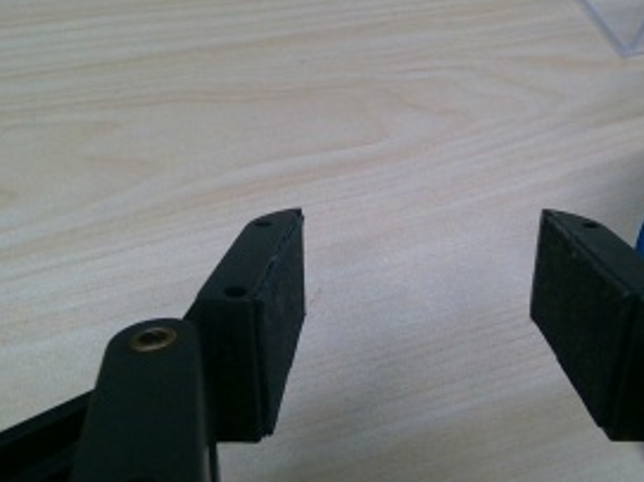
**In terms of distance from the camera, by what margin does the point at (262, 5) exceed the point at (348, 347)?**
Around 0.076 metres, I think.

**In terms of distance from the camera, by what margin does the point at (552, 53) exceed the point at (383, 312)?**
Around 0.055 metres, I think.

**In terms of distance from the camera, by what margin does the point at (10, 15) exceed the point at (557, 404)?**
Around 0.085 metres, I think.

**Estimate how far from the lens the point at (286, 108) is.**
About 0.181 metres from the camera.

